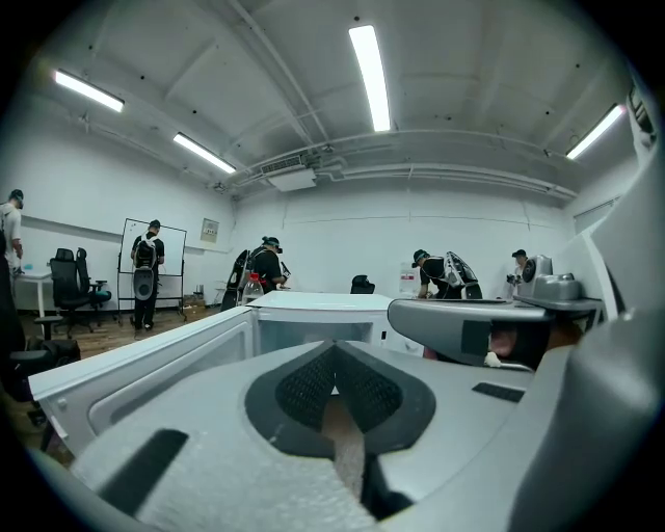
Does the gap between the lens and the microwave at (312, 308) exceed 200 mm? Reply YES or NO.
YES.
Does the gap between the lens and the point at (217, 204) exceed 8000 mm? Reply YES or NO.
NO.
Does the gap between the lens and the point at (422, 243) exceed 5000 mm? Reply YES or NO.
NO.
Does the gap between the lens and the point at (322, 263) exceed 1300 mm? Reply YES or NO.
YES.
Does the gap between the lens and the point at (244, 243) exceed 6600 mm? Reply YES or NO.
NO.
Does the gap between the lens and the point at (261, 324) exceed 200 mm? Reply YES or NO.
YES.
